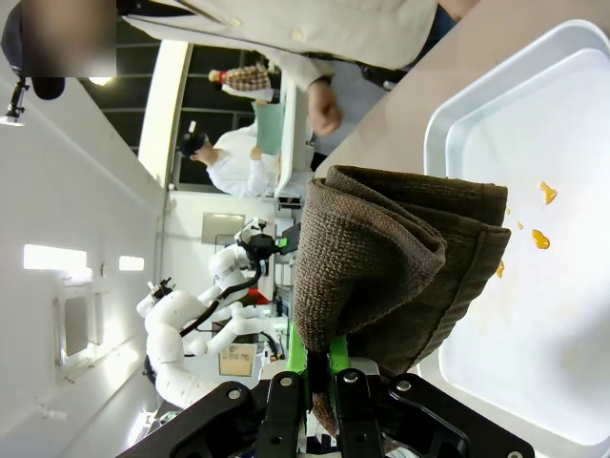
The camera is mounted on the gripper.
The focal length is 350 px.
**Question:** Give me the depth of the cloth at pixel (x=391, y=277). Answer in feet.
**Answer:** 0.4 ft

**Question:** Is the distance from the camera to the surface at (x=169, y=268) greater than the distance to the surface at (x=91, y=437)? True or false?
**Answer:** true

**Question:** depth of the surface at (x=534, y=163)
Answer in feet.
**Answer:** 0.9 ft

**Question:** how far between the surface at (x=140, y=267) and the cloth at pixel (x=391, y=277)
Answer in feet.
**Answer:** 16.7 ft

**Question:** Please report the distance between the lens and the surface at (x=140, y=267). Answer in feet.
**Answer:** 15.1 ft

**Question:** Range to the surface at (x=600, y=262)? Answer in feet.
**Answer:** 0.6 ft

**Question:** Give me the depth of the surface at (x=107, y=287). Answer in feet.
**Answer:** 11.1 ft

